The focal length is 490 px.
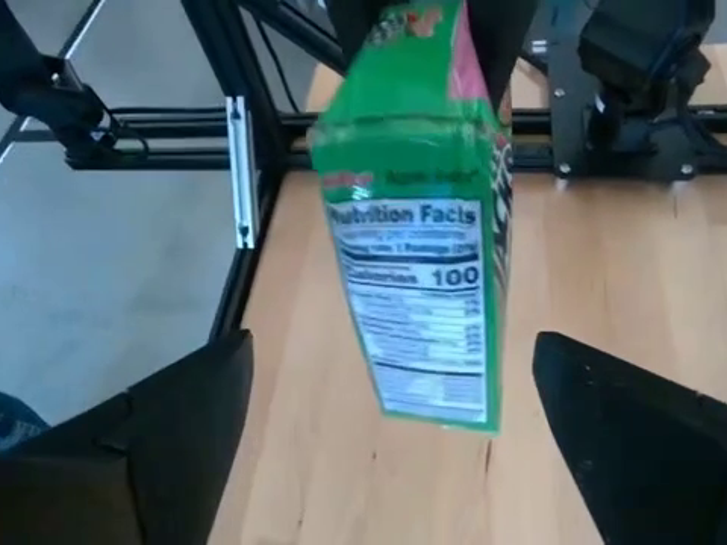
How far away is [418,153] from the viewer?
100 mm

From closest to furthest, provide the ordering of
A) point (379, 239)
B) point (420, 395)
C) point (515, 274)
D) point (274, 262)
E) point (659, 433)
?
point (659, 433)
point (379, 239)
point (420, 395)
point (515, 274)
point (274, 262)

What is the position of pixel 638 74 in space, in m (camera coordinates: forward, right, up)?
(0.382, 0.213, 0.153)

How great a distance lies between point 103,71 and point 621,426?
8.688 feet

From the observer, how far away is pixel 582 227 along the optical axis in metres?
0.472

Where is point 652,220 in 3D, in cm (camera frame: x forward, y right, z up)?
(46.4, 27.1, 4.9)

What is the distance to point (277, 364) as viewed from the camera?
450 millimetres

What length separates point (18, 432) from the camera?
3.157ft

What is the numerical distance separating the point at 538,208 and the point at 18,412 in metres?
1.068

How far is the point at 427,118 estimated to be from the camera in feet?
0.321

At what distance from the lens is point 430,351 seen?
13.0 centimetres

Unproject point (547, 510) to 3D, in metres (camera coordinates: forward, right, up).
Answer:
(0.359, 0.134, -0.173)

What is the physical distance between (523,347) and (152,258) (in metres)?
1.463

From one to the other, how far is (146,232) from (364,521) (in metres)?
1.542

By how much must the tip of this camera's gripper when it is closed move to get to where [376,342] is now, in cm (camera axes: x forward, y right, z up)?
(2.2, -0.5, -0.1)

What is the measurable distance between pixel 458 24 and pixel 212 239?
5.222 feet

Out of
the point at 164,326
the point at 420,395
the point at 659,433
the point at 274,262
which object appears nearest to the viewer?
the point at 659,433

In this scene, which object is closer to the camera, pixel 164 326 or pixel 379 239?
pixel 379 239

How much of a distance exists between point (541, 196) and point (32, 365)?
1590 millimetres

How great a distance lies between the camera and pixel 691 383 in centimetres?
38.8

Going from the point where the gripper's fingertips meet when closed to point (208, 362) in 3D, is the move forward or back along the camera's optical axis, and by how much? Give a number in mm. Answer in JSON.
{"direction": "back", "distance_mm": 24}

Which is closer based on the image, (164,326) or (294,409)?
(294,409)

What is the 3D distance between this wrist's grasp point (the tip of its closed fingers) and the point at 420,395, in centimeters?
4.0

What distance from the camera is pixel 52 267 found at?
1.667 m

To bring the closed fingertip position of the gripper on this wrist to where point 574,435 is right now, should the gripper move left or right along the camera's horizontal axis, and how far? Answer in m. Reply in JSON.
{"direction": "right", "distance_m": 0.031}

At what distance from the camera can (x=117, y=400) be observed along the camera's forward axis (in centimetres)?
7.1

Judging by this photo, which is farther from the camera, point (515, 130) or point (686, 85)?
point (515, 130)
